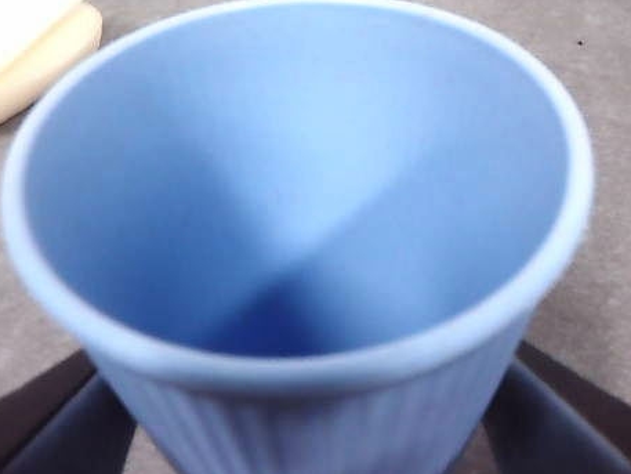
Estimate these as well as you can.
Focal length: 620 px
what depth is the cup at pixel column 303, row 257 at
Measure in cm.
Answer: 13.8 cm
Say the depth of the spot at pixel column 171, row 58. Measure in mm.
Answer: 103 mm
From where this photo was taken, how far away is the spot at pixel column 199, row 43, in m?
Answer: 0.105 m
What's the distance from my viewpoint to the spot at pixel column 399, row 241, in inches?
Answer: 4.9 in
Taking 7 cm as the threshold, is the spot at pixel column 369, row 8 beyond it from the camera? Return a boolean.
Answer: true
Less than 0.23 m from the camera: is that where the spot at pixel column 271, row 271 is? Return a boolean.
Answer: true
